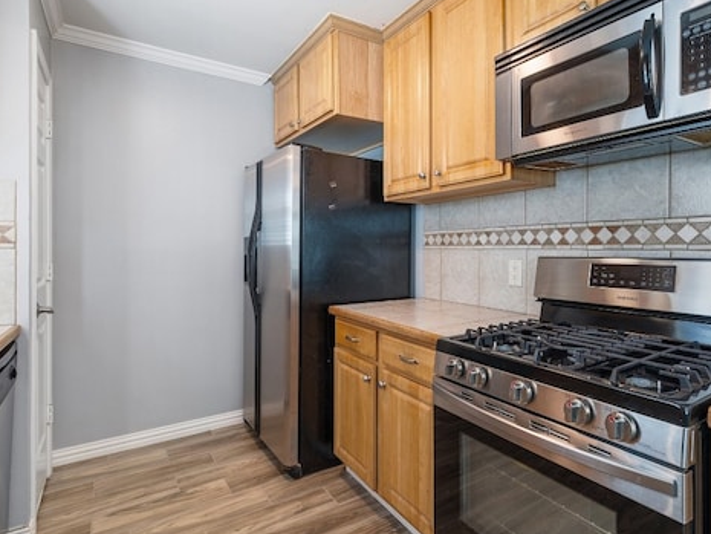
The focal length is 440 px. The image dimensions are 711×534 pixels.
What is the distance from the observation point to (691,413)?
0.80 metres

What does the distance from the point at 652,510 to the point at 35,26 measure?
9.21 ft

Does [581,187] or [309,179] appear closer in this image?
[581,187]

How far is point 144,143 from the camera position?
9.29 ft

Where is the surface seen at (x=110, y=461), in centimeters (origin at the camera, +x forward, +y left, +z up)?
(271, 136, -109)

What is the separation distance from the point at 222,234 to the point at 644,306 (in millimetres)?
2501

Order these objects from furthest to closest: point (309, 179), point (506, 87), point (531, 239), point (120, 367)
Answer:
point (120, 367)
point (309, 179)
point (531, 239)
point (506, 87)

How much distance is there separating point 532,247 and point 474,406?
886 millimetres

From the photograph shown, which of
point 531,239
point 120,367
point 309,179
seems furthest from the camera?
point 120,367

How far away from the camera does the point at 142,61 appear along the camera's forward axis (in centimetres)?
281

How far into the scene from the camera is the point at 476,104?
5.76 ft

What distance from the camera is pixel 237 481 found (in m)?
2.41

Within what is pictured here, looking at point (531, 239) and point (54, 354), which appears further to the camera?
point (54, 354)

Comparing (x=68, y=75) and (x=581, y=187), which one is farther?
(x=68, y=75)

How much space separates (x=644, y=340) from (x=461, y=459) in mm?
690

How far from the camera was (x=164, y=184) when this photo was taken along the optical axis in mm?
2892

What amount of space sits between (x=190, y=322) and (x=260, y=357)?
1.94ft

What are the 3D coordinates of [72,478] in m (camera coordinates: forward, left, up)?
(2.53, 1.46, -1.10)

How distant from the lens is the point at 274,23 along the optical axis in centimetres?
241

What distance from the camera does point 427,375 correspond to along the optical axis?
5.34ft

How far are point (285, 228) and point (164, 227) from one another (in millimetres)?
978

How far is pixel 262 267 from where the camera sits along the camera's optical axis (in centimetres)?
262

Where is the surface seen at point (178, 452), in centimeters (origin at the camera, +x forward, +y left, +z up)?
(277, 102, -108)
